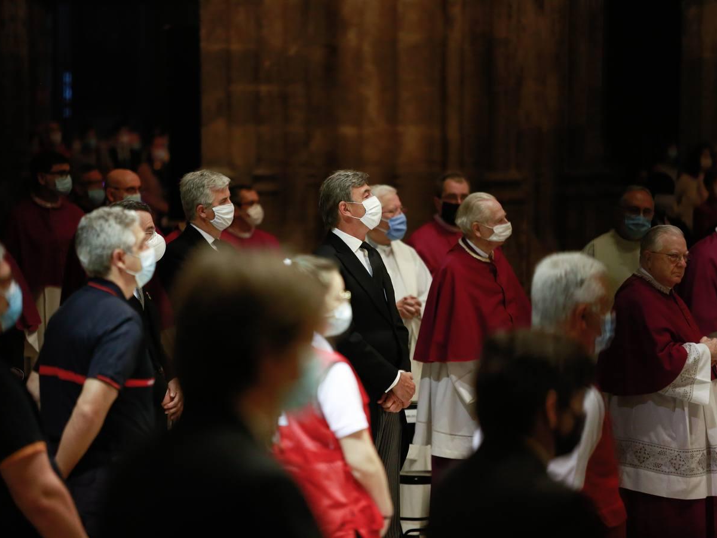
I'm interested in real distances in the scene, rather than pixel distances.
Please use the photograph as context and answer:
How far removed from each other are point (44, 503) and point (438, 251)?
421 inches

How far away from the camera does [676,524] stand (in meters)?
11.8

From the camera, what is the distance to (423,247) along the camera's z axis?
54.5ft

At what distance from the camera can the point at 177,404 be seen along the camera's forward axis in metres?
10.5

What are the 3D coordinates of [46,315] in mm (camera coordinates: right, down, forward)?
(-2071, 312, 15976)

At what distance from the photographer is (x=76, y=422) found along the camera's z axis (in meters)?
7.46

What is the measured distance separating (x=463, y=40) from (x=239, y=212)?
3863 mm

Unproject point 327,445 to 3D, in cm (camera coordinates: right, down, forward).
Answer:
(-9, 53, 715)

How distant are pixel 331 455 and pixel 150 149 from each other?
26675 mm

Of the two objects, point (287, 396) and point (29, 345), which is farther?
point (29, 345)

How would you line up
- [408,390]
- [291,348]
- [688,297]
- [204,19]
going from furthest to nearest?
[204,19]
[688,297]
[408,390]
[291,348]

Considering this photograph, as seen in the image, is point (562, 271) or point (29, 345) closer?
point (562, 271)

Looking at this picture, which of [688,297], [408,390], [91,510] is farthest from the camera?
[688,297]

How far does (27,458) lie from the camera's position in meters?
5.76

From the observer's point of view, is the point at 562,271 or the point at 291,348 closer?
the point at 291,348

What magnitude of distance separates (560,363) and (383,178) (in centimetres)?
1400

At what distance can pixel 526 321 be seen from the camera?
12575 mm

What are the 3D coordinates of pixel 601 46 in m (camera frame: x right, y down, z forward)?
(2.24, -2.05, 22.13)

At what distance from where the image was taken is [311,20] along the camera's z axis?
19.0 meters

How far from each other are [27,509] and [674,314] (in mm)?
6210

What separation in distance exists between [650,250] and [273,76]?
787 centimetres

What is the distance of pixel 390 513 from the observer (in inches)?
288

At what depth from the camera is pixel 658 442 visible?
1162 cm
